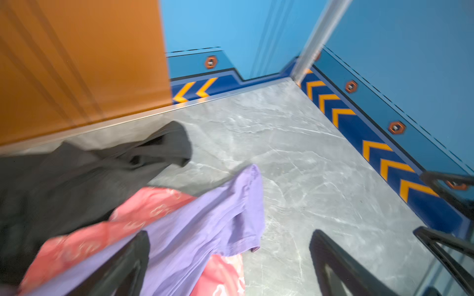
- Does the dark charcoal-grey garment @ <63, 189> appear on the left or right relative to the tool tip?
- Left.
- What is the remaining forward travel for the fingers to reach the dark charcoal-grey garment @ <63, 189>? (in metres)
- Roughly 0.189 m.
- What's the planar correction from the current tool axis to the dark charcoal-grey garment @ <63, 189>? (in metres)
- Left 0.317 m and down 0.124 m.
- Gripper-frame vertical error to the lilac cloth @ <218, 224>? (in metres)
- Down 0.183 m.
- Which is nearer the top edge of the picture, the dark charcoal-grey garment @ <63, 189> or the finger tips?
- The dark charcoal-grey garment @ <63, 189>.
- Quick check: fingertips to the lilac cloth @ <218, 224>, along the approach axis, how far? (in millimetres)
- Roughly 160 mm.
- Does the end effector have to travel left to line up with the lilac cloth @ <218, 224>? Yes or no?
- Yes.
